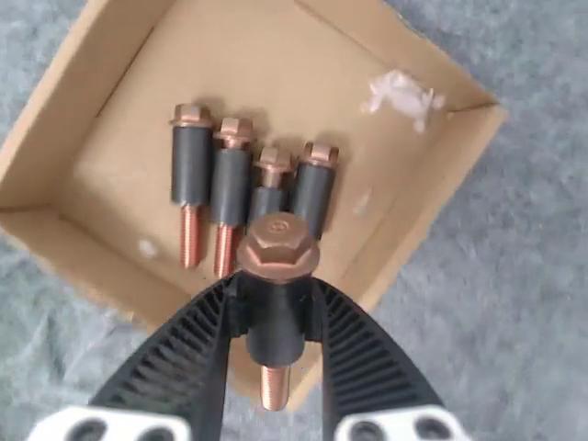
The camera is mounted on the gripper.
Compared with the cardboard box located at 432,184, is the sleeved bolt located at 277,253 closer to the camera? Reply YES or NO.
YES.

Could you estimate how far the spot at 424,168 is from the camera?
199 millimeters.

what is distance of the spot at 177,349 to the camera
95 millimeters.

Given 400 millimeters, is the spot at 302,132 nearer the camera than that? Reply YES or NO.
YES.

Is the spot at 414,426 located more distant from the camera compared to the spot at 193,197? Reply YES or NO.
NO.

